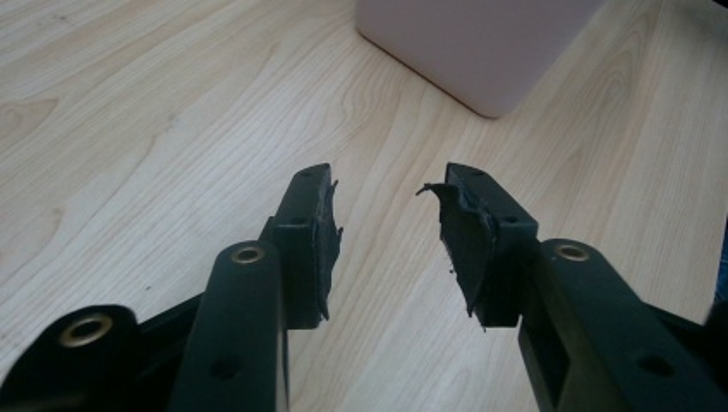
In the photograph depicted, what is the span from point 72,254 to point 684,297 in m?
0.371

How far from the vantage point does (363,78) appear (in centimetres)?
28.0

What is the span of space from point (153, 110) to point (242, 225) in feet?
0.324

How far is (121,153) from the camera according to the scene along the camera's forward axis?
0.219 meters

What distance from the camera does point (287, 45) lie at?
0.920ft

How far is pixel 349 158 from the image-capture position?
24.6 centimetres

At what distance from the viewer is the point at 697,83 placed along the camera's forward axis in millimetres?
356

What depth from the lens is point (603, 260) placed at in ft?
0.238

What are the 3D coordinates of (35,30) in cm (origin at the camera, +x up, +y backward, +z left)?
(11.7, -24.6, 21.9)

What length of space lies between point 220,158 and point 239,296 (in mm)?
183

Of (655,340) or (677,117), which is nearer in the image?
(655,340)

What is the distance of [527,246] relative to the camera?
0.266 feet

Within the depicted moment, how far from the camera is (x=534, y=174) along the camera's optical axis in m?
0.270

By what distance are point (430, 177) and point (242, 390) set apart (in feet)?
0.710

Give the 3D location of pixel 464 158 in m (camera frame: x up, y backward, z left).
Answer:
(0.034, -0.264, -0.071)

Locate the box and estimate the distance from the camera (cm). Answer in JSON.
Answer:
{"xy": [481, 47], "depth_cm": 24.2}

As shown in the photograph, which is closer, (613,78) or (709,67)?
(613,78)

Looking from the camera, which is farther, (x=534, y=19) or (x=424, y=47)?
(x=424, y=47)
